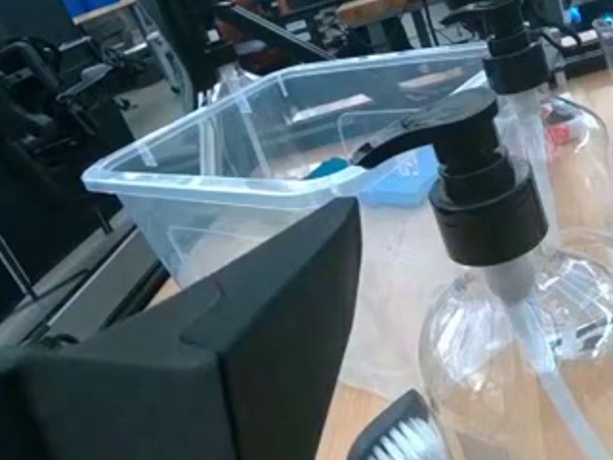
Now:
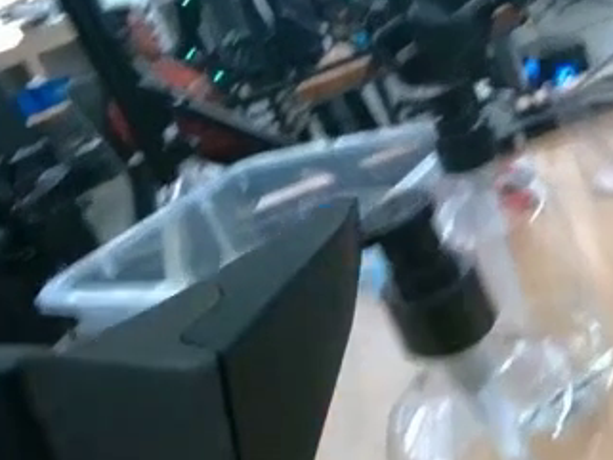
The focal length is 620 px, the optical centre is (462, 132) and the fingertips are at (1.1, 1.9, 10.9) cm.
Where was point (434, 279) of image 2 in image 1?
[486, 186]
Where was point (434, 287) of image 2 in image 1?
[485, 195]
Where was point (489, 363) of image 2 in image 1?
[532, 277]
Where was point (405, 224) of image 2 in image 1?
[466, 120]
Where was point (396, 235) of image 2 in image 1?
[454, 131]
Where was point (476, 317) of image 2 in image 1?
[527, 228]
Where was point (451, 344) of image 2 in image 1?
[496, 252]
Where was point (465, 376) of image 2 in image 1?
[505, 288]
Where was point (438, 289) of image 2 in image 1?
[488, 196]
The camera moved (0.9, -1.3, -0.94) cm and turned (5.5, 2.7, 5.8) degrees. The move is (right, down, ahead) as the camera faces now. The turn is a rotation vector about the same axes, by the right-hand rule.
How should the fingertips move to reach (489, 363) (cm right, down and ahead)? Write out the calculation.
Match in image 1: (532, 277)
Lens distortion: small
With the camera's turn undone = (532, 277) rotated by (-5.5, -2.7, -5.8) degrees = (522, 334)
Parallax in x = 522 − 489 = 33 px
Pixels from centre = 522 − 462 = 60 px
Depth = (focal length × move right − pixels from centre × move ahead) ÷ parallax = (620 × 0.9 − 60 × (-0.94)) ÷ 33 = (558 − (-56.4)) ÷ 33 = 614.4 ÷ 33 = 18.6 cm
Right of the camera = (x − centre x) × depth ÷ focal length = (489 − 462) × 18.6 ÷ 620 = 0.8 cm
Down from the camera = (y − centre y) × depth ÷ focal length = (363 − 132) × 18.6 ÷ 620 = 6.9 cm
Offset = (right, down, depth) − fingertips = (0.8, 6.9, 18.6) − (1.1, 1.9, 10.9) = (-0.3, 5.0, 7.7) cm
Between the fingers? no
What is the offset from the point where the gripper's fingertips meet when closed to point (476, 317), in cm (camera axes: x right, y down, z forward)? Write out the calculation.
Match in image 1: (527, 228)
Lens distortion: small
With the camera's turn undone = (527, 228) rotated by (-5.5, -2.7, -5.8) degrees = (511, 284)
Parallax in x = 511 − 476 = 35 px
Pixels from centre = 511 − 462 = 49 px
Depth = (focal length × move right − pixels from centre × move ahead) ÷ parallax = (620 × 0.9 − 49 × (-0.94)) ÷ 35 = (558 − (-46.06)) ÷ 35 = 604.06 ÷ 35 = 17.3 cm
Right of the camera = (x − centre x) × depth ÷ focal length = (476 − 462) × 17.3 ÷ 620 = 0.4 cm
Down from the camera = (y − centre y) × depth ÷ focal length = (317 − 132) × 17.3 ÷ 620 = 5.2 cm
Offset = (right, down, depth) − fingertips = (0.4, 5.2, 17.3) − (1.1, 1.9, 10.9) = (-0.7, 3.3, 6.4) cm
Between the fingers? no
